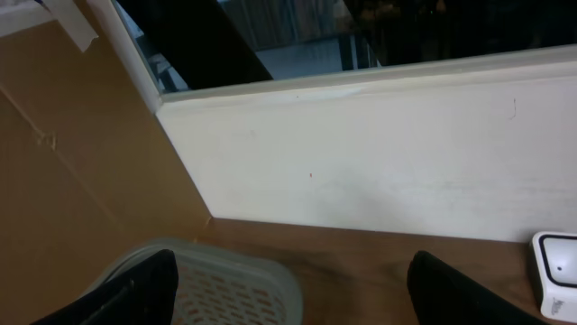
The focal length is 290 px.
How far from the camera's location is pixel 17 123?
0.45 metres

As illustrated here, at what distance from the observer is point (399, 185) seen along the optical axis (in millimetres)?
605

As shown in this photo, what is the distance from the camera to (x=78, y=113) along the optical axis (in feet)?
1.74

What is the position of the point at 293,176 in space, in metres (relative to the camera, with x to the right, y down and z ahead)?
(0.006, 0.031, 0.681)

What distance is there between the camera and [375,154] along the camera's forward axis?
579mm

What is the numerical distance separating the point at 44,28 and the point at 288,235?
0.64 metres

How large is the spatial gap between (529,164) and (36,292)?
849 millimetres

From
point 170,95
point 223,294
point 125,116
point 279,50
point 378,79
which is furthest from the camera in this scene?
point 170,95

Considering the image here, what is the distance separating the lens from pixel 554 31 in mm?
425

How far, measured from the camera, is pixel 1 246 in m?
0.43

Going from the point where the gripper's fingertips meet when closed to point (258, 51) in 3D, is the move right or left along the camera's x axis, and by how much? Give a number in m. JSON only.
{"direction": "left", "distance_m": 0.062}

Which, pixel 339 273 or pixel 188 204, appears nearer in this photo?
pixel 339 273

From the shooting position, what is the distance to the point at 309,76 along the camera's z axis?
56.8 cm

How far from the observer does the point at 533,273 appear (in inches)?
20.17

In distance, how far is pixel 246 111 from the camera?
0.61m

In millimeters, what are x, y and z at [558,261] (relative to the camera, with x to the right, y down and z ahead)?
(441, 162, 478)

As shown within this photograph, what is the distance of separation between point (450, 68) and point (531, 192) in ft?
0.92

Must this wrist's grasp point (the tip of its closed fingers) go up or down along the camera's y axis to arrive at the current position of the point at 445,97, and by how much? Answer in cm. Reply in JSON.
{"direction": "up", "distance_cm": 13.9}

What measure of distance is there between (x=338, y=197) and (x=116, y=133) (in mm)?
495

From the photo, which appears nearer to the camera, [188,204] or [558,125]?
[558,125]

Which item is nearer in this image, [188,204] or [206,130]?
[206,130]

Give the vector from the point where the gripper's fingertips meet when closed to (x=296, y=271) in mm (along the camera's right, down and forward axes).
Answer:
(13, 213, 573)

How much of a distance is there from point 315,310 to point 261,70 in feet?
1.61

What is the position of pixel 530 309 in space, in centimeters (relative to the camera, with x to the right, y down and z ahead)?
(41.1, 25.1, 49.7)

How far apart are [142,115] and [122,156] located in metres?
0.11

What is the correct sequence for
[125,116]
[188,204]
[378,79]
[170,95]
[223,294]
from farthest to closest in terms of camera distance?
[188,204] > [170,95] > [125,116] > [378,79] > [223,294]

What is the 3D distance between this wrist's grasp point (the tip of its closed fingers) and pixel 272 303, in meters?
0.32
